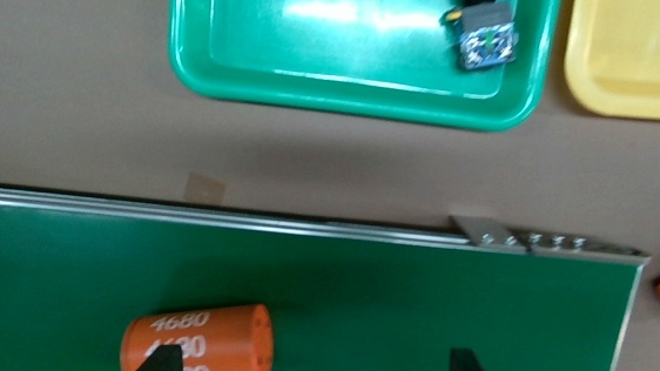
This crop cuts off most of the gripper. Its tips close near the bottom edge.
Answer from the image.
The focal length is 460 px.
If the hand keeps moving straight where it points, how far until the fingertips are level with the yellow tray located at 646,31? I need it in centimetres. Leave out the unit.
17.0
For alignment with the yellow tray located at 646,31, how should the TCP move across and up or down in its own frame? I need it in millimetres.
220 right, 156 up
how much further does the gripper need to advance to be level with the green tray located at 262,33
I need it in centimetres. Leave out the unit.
17.5
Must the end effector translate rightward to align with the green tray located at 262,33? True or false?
false
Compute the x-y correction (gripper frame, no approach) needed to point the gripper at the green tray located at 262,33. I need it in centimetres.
5.0 left, 15.4 up
